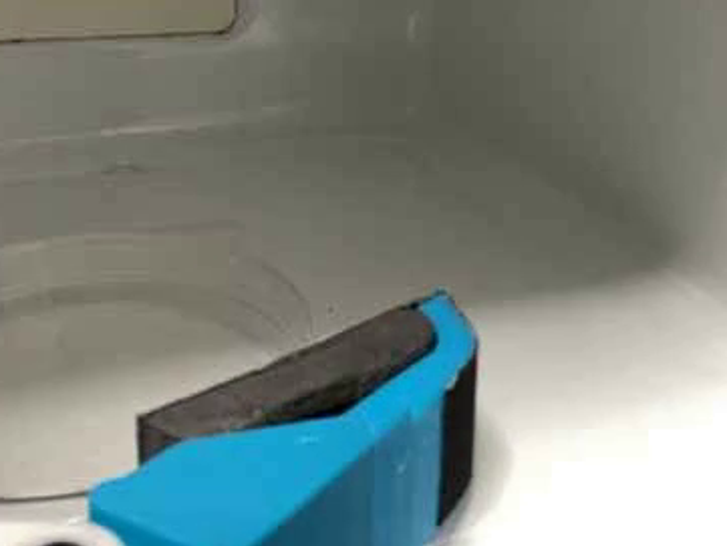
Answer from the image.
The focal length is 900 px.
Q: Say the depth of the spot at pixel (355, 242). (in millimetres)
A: That's 276 millimetres.
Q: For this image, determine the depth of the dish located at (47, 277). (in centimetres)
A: 22.7 centimetres or so.
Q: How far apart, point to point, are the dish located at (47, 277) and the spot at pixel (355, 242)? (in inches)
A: I get 3.6 inches.
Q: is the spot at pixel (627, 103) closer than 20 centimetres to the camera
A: No.
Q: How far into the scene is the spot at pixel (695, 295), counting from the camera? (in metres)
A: It's roughly 0.250 metres from the lens.
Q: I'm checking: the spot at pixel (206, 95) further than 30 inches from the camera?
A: No.
